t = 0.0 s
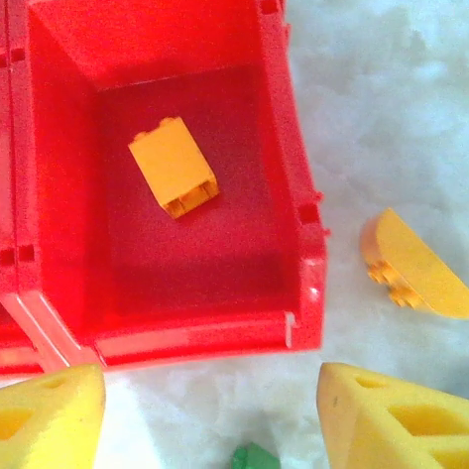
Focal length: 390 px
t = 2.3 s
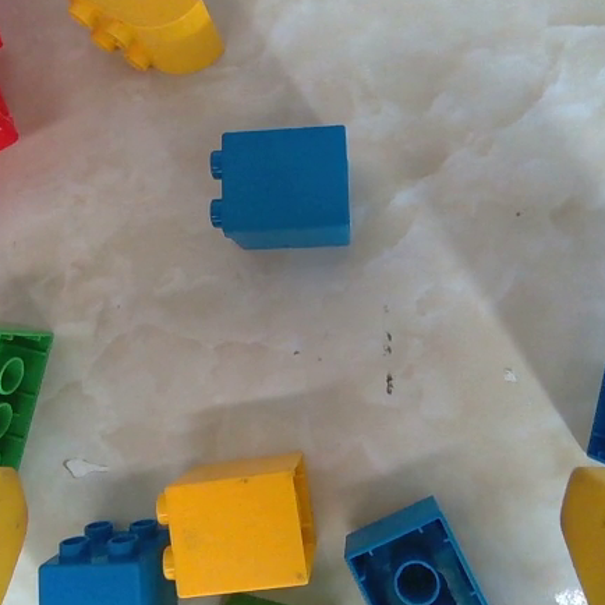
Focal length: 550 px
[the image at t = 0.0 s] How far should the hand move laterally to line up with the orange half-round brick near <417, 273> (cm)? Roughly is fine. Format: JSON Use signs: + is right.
{"right_cm": 10}

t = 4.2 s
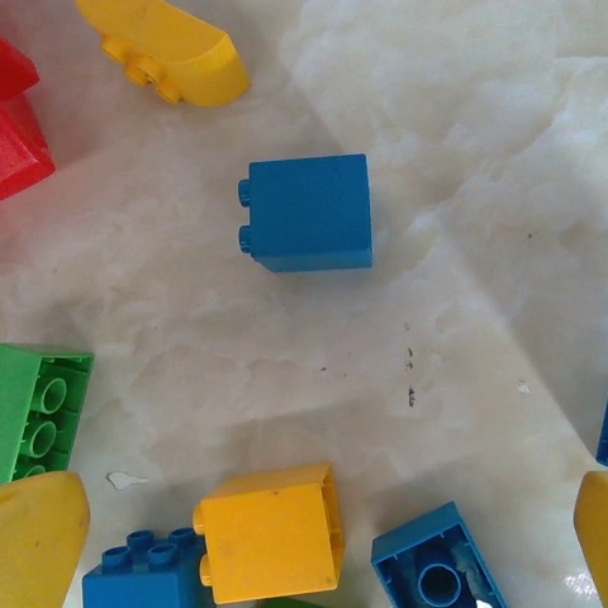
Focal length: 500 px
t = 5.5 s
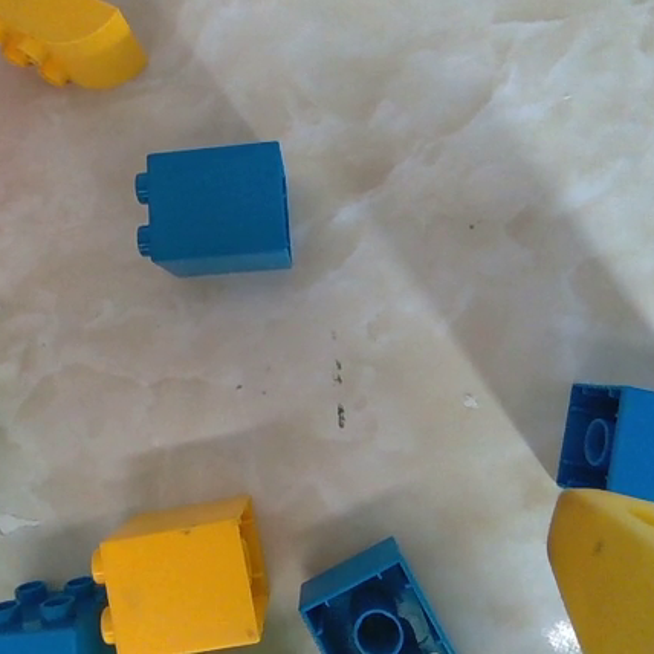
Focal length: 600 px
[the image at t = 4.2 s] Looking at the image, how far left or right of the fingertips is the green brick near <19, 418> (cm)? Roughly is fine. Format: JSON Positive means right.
{"right_cm": -10}

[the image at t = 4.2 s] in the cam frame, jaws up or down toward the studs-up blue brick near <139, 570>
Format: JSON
{"result": "down"}

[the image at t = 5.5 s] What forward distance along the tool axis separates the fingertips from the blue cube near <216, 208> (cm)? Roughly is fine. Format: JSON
{"result_cm": 9}

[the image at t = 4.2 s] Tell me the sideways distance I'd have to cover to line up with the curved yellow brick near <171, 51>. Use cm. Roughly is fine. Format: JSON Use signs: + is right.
{"right_cm": -5}

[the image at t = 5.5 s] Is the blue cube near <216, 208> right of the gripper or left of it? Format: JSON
{"result": "left"}

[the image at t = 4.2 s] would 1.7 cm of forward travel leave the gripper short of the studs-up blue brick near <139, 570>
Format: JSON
{"result": true}

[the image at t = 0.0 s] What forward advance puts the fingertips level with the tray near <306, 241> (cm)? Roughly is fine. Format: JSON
{"result_cm": 6}

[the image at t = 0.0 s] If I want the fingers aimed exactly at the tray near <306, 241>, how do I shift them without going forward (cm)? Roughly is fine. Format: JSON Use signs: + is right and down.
{"right_cm": 4, "down_cm": -1}

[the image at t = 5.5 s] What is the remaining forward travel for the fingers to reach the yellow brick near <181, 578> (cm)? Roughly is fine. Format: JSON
{"result_cm": 4}

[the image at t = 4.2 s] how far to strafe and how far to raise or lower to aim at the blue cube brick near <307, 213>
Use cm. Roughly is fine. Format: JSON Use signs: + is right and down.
{"right_cm": -1, "down_cm": -3}

